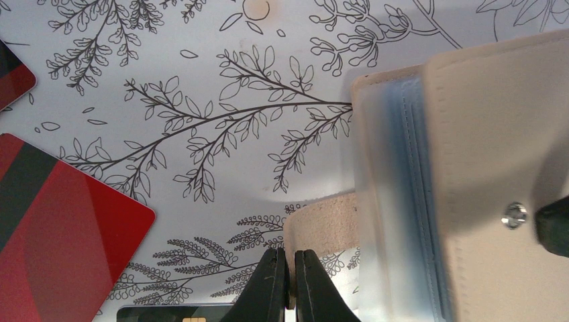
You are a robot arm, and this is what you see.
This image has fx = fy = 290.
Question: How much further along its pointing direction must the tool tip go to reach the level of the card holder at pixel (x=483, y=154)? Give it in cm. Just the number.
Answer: 0.8

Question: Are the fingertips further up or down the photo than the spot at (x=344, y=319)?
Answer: up

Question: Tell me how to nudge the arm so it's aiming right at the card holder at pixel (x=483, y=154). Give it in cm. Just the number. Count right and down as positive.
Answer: [+5.7, -3.7]

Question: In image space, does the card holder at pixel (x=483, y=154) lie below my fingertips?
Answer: no

